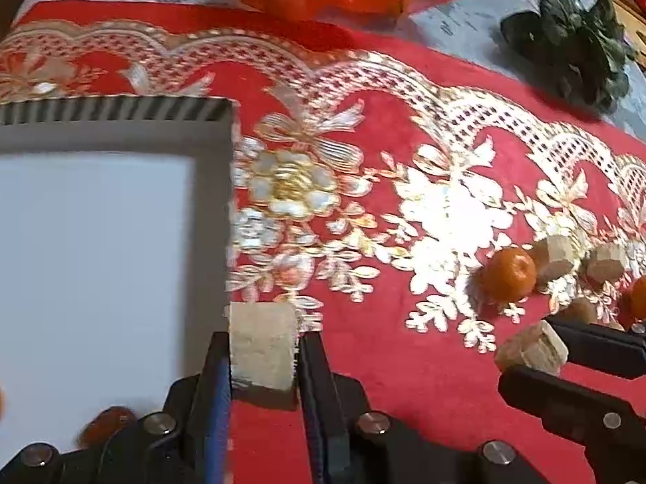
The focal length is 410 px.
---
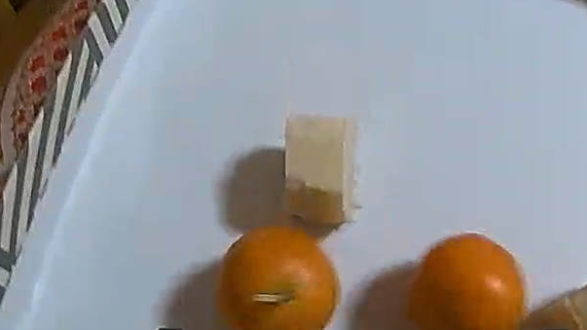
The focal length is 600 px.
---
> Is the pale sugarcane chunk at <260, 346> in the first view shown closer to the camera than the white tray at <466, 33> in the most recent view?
Yes
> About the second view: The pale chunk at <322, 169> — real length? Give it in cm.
3.3 centimetres
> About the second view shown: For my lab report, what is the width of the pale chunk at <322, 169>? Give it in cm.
1.9 centimetres
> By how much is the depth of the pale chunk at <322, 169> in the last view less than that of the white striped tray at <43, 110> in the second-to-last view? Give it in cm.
4.4 centimetres
